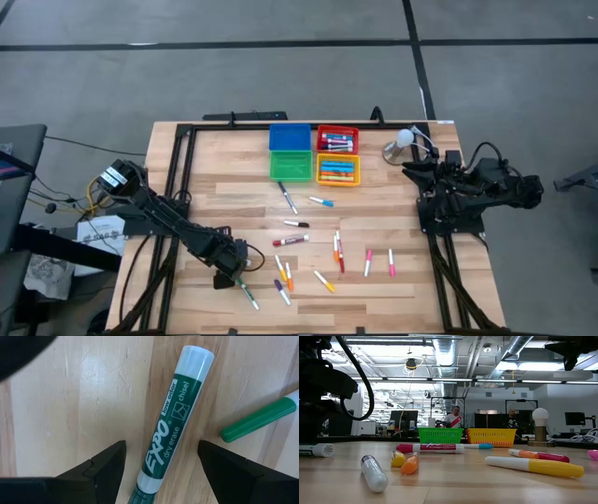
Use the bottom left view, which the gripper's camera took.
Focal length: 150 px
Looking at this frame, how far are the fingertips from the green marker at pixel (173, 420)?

3.2 centimeters

